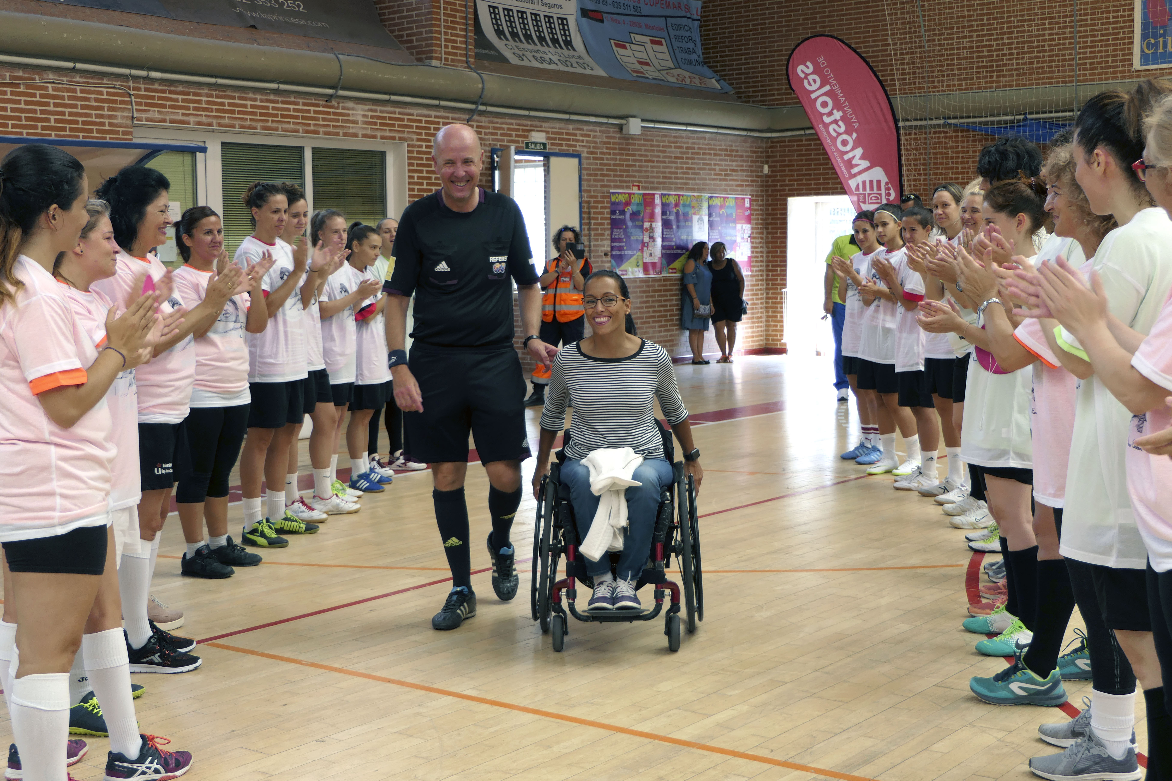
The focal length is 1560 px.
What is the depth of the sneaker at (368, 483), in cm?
904.0
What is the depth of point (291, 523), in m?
7.68
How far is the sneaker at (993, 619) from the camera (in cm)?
557.7
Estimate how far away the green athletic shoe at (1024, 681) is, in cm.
474.8
